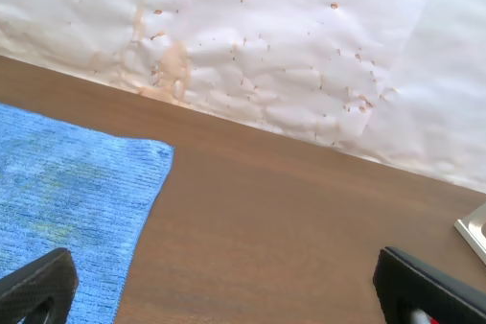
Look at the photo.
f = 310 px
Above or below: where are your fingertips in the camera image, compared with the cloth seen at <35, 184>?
below
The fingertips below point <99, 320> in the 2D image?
no
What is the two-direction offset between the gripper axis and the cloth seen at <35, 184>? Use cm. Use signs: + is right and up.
[-20.8, -10.5]
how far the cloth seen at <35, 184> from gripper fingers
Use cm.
30.5
